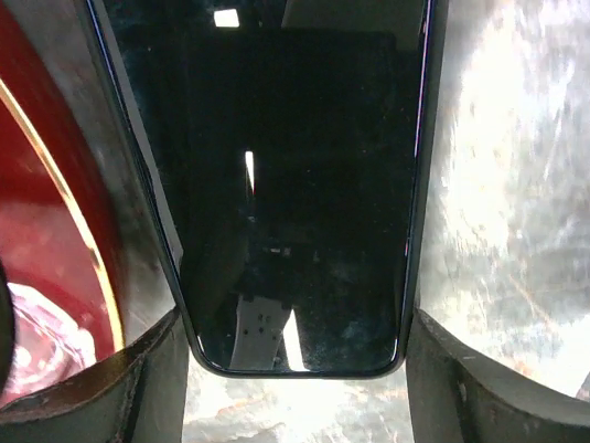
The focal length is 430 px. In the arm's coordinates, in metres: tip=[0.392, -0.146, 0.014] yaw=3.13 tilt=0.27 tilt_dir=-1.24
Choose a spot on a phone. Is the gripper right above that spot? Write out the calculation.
Phone: pixel (276, 120)
Spot straight below the gripper: (303, 320)
Offset right in the image ~ -0.006 m
Offset up in the image ~ 0.070 m
Image right, in the arm's axes = (cos(yaw), sin(yaw)) = (cos(3.13), sin(3.13)) = (-1.000, 0.012)
Image up, in the arm's axes = (-sin(yaw), cos(yaw)) = (-0.012, -1.000)
Move = offset right * image right + offset up * image up = -0.006 * (-1.000, 0.012) + 0.070 * (-0.012, -1.000) = (0.005, -0.070) m
Goal = tip + move = (0.392, -0.146) + (0.005, -0.070) = (0.397, -0.216) m
Length of the move = sqrt(0.005**2 + (-0.070)**2) = 0.070 m
Lined up (within 0.02 m)? 0.070 >= 0.02, so no
